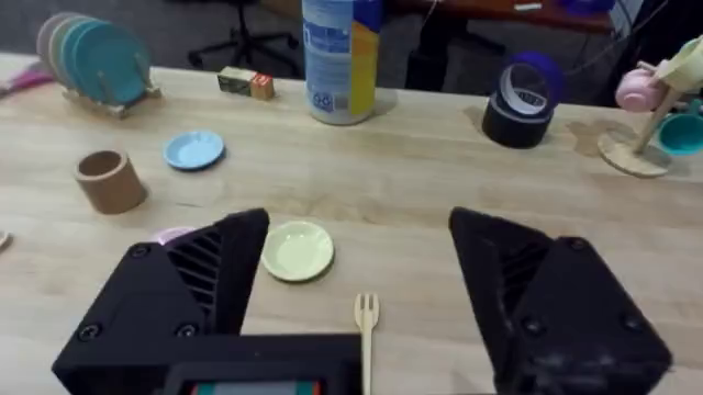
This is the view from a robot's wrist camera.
Estimate the real-world distance between the point at (499, 59) and the yellow-green plate at (297, 251).
Answer: I'd say 251 cm.
In this photo, does the yellow-green plate at (297, 251) lie less than 20 cm from the point the shot was taken from? Write 1 for yes and 0 for no.
Answer: 0
Which is nearest the camera out of the point at (499, 59) and the point at (258, 274)?
Answer: The nearer one is the point at (258, 274).
Determine whether the point at (209, 19) or the point at (29, 100) is closer to the camera.
Answer: The point at (29, 100) is closest.
I want to know how far the point at (625, 252) is from the camera.
Answer: Its depth is about 47 cm.
How far from the point at (258, 274) is the point at (209, 19)?
Answer: About 297 cm apart.
The point at (661, 249) is how far from the camera?
Answer: The camera is 48 cm from the point at (661, 249).
How far do you reckon the point at (661, 249) is from the point at (300, 148)?
Answer: About 47 cm apart.
